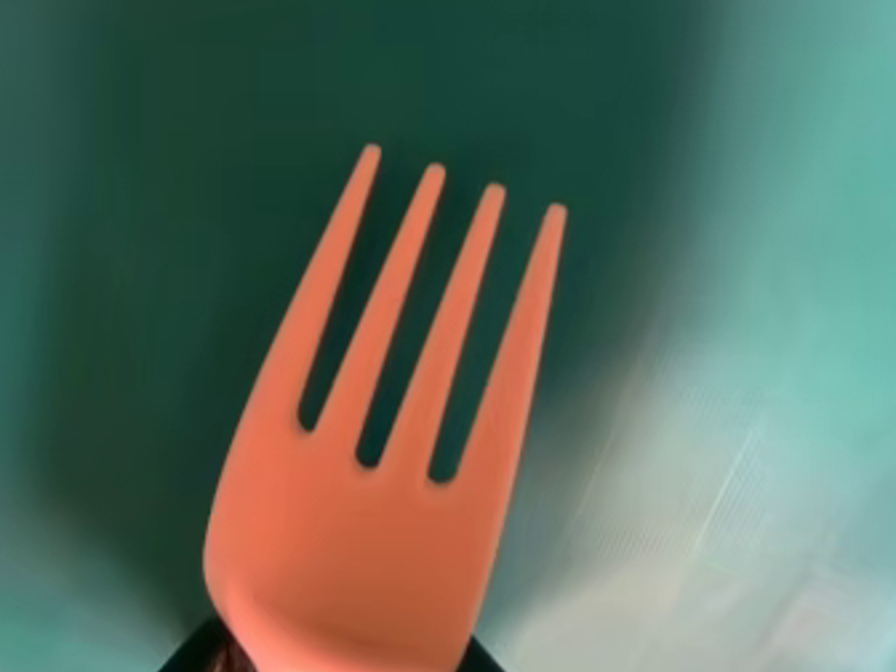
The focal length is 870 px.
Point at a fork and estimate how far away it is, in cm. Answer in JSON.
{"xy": [348, 550], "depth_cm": 7.7}
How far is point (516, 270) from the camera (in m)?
0.08
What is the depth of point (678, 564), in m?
0.09
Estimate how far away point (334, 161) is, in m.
0.08
